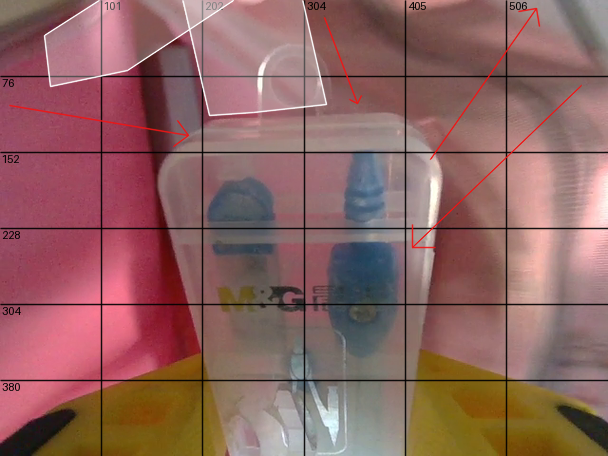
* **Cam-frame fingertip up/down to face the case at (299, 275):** up
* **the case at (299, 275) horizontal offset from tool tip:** left by 3 mm
